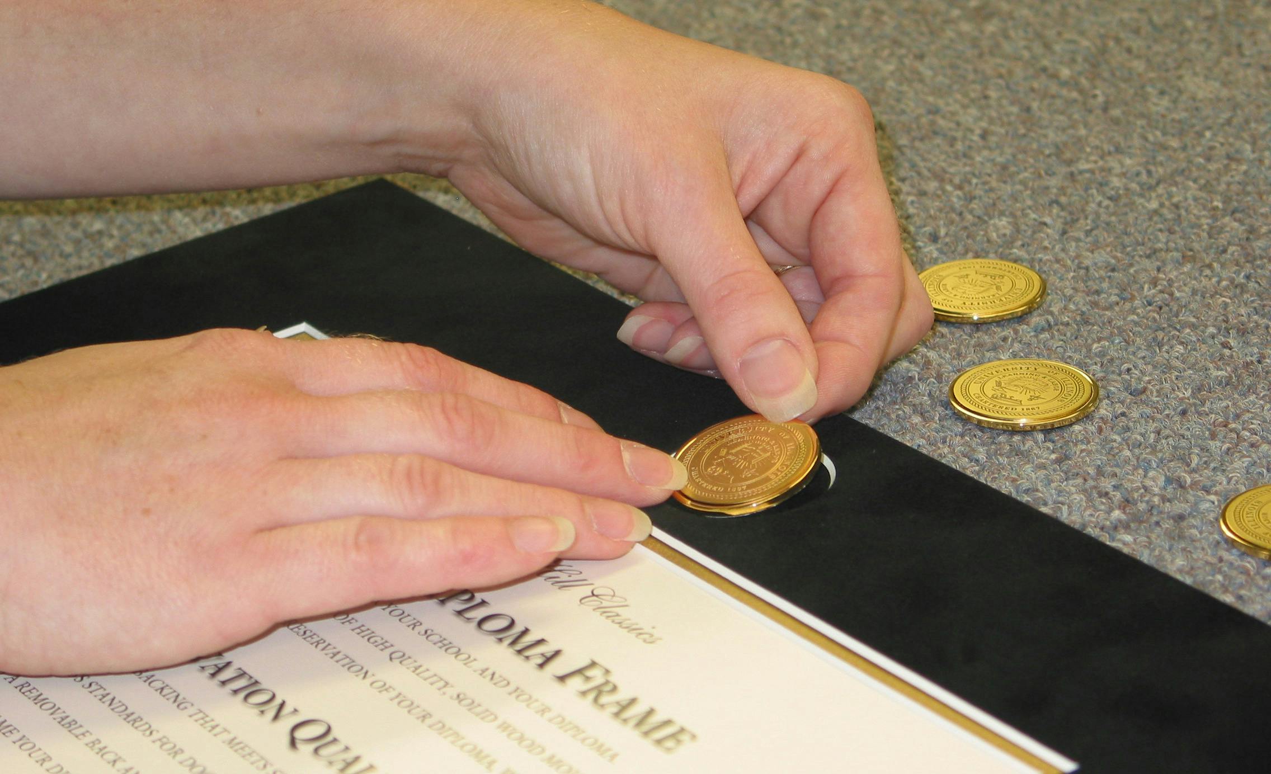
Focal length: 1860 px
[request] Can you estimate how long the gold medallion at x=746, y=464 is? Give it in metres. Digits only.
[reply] 0.035
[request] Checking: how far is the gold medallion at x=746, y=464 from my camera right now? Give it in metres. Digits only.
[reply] 0.423
